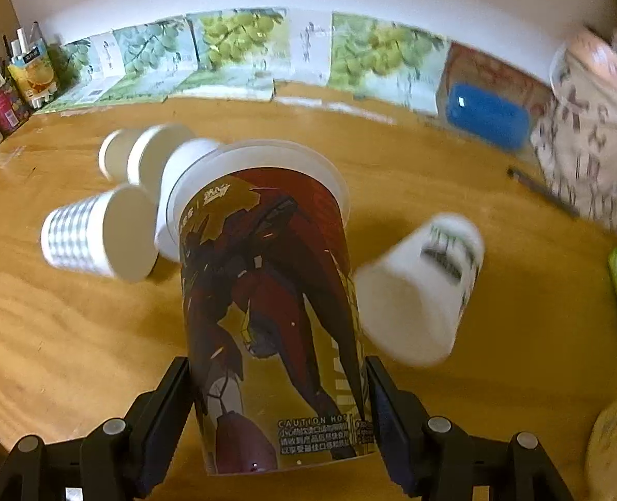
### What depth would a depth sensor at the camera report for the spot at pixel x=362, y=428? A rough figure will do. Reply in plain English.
About 0.08 meters.

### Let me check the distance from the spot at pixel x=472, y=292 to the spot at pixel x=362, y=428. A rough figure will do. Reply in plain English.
That's roughly 0.19 meters.

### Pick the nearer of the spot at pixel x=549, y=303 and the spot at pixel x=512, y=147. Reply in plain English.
I'd say the spot at pixel x=549, y=303.

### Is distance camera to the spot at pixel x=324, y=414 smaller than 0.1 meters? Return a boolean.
true

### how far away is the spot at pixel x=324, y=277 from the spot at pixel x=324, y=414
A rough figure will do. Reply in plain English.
My estimate is 0.05 meters.

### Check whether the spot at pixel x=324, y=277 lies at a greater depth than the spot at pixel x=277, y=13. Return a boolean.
false

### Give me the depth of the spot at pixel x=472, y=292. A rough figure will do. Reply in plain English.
0.23 meters or so.

